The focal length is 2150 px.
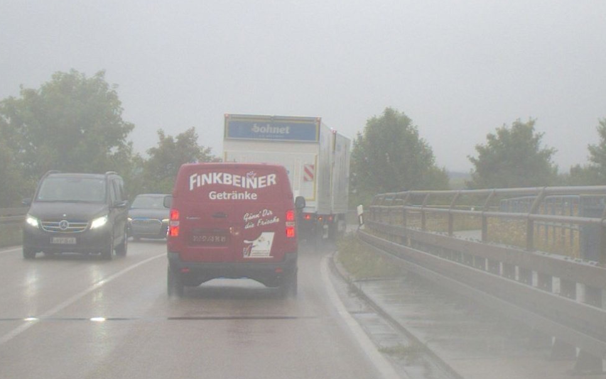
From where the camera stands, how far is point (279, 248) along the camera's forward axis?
2937 centimetres

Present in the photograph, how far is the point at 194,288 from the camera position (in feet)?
96.4

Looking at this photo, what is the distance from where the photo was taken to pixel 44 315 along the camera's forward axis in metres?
24.2

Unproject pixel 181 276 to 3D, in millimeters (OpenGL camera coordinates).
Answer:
(-1657, -1169, -29292)

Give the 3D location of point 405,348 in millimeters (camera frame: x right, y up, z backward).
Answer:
(924, -1428, -19493)

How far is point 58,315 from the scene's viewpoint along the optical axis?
24208 millimetres

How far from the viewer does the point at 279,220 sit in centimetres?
2936

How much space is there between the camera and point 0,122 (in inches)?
2685

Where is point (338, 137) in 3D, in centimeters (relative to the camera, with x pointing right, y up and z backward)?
(92, 133, -5560)

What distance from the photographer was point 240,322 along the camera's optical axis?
29.3 metres

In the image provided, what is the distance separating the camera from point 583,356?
682 inches

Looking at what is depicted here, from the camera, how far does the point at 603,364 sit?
15.9 meters

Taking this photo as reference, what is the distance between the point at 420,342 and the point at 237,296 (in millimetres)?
9988
